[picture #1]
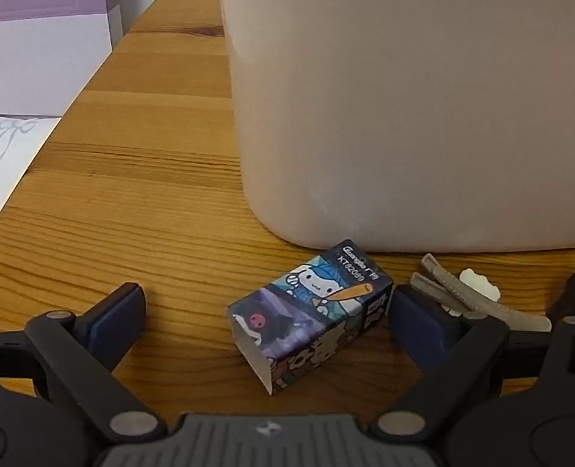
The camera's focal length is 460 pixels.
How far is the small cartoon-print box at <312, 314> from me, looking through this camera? Roughly 13.5 cm
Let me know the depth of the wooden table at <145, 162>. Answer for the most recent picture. Roughly 21.2 cm
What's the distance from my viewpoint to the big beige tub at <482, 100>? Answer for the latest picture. Roughly 10.7 cm
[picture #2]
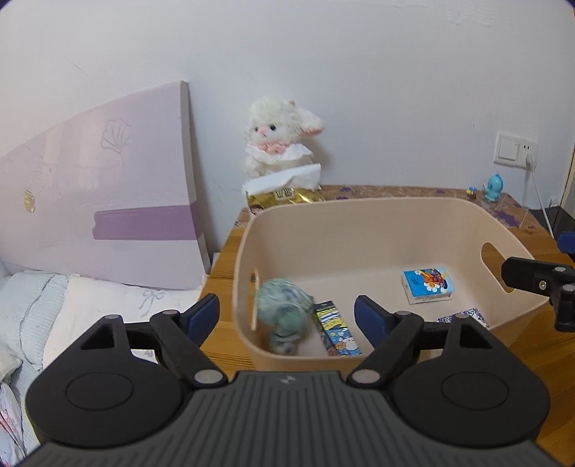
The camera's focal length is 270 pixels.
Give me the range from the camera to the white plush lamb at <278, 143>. Roughly 49.7 cm
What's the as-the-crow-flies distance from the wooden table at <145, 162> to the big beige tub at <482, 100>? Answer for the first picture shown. Roughly 15.9 cm
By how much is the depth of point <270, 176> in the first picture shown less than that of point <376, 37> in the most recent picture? 29.7 cm
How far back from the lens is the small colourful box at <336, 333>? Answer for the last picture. Roughly 26.8 cm
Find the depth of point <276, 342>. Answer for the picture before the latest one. Roughly 12.9 cm
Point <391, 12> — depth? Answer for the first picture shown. Roughly 8.9 cm
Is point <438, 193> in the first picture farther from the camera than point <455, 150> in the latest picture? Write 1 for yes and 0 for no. 0
